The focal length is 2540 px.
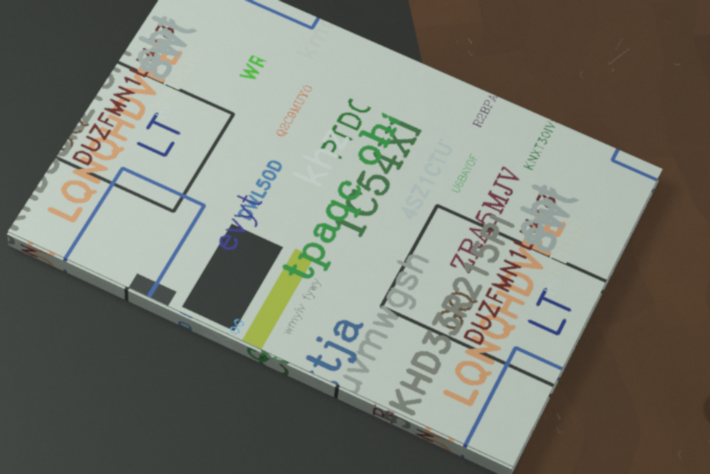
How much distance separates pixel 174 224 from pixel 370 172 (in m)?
0.090

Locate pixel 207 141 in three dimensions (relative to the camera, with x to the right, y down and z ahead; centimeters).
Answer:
(-6.5, -4.2, 111.7)

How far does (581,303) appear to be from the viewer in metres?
1.088

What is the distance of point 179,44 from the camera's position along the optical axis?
1.141 metres

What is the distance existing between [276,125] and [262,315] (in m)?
0.095

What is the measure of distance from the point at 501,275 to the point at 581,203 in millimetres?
52

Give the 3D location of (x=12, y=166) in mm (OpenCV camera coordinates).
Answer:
(-151, -31, 1117)

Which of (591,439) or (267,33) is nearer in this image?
(591,439)

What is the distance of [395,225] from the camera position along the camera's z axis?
1.101 m

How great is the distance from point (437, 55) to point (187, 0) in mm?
117

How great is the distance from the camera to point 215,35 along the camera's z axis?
1.145 metres

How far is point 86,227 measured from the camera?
109.2cm

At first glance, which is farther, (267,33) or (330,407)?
(267,33)

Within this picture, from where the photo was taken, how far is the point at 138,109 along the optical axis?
3.683ft

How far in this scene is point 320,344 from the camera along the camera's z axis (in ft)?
3.512

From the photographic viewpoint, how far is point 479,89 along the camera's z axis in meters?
1.139
